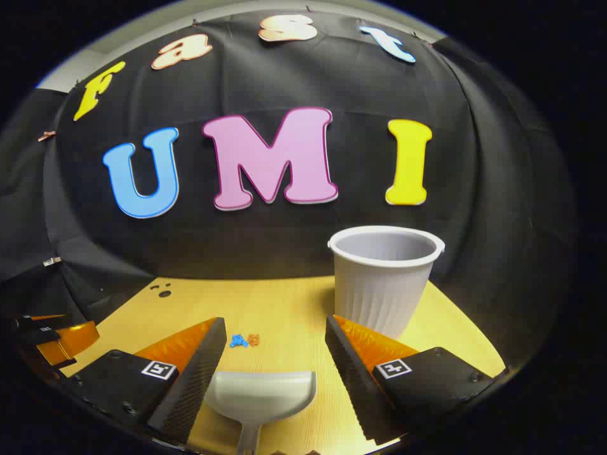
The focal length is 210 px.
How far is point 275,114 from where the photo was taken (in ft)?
1.472

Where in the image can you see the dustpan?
[262, 393]

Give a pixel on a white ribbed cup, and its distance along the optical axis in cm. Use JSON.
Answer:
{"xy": [382, 278], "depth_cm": 29.5}

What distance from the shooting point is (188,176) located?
1.612ft

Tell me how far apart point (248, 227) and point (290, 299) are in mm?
282

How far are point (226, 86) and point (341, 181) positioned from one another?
44.9 centimetres

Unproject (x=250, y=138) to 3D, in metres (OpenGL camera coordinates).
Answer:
(-0.131, 0.267, -0.467)

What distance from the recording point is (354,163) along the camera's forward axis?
1.748 ft

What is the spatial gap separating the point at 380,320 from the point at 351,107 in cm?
58.5

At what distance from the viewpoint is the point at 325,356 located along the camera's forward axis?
35.4cm

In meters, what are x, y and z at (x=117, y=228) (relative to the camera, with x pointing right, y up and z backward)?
(-0.658, 0.002, -0.495)

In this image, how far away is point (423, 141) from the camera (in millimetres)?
507

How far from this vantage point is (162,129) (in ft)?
1.355

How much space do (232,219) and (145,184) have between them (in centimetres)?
31.4

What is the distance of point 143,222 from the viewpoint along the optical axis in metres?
0.519

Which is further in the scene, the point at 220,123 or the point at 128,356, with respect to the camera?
the point at 220,123

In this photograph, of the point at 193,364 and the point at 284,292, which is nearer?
the point at 193,364

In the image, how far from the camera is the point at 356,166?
53.8 cm

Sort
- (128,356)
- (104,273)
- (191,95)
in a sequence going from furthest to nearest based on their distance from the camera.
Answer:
(104,273) > (191,95) > (128,356)
